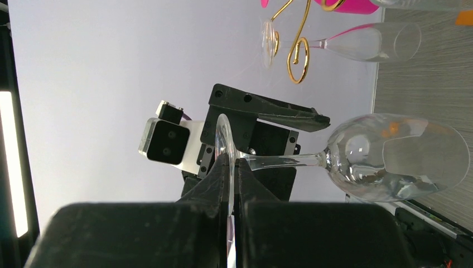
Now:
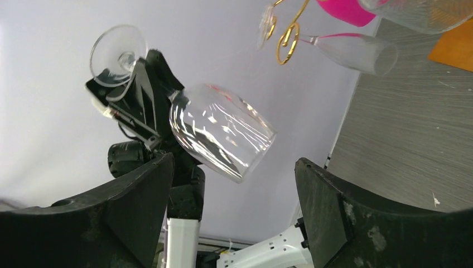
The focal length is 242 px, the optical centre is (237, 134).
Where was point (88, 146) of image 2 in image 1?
[125, 196]
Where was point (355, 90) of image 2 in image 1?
[377, 75]
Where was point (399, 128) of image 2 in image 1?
[441, 107]
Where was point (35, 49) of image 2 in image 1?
[59, 118]
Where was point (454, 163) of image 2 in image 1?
out of view
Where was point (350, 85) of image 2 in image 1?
[370, 70]
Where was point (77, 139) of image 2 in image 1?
[113, 192]
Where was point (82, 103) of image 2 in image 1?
[110, 156]
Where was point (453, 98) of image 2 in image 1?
out of view
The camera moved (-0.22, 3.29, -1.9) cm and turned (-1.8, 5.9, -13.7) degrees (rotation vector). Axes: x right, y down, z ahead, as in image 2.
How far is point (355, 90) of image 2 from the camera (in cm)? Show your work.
Match in image 1: (377, 75)
Lens distortion: small
With the camera's turn undone = (377, 75) rotated by (1.8, -5.9, 13.7) degrees = (357, 101)
Parallax in y = 101 - 90 = 11 px
Pixels from centre = 101 - 134 = -33 px
Depth = (focal length × move down - pixels from centre × move ahead) / parallax = (242 × 3.29 - (-33) × (-1.9)) / 11 = (796.18 - 62.7) / 11 = 733.48 / 11 = 66.7 cm
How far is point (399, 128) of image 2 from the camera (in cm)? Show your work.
Match in image 1: (441, 107)
Lens distortion: small
With the camera's turn undone = (441, 107) rotated by (1.8, -5.9, 13.7) degrees = (403, 144)
Parallax in y = 144 - 128 = 16 px
Pixels from centre = 144 - 134 = 10 px
Depth = (focal length × move down - pixels from centre × move ahead) / parallax = (242 × 3.29 - 10 × (-1.9)) / 16 = (796.18 - (-19)) / 16 = 815.18 / 16 = 50.9 cm
